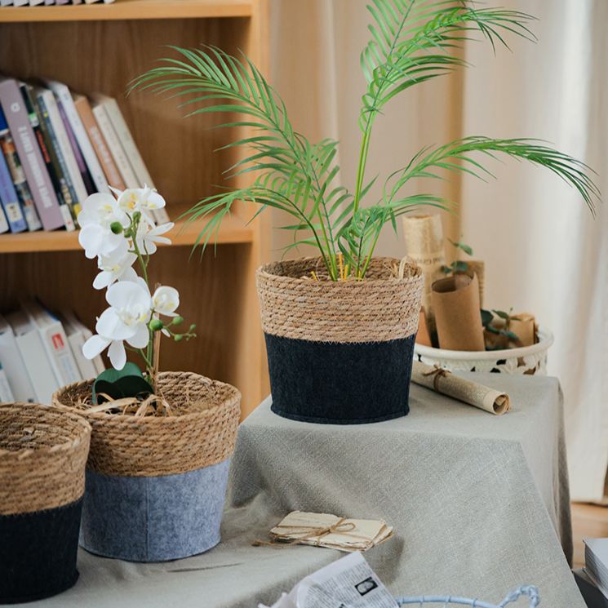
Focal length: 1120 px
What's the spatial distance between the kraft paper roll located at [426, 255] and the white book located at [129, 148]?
roughly 0.50 m

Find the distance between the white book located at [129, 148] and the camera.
roughly 1.78 m

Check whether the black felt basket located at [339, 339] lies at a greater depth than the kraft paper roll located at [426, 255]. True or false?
false

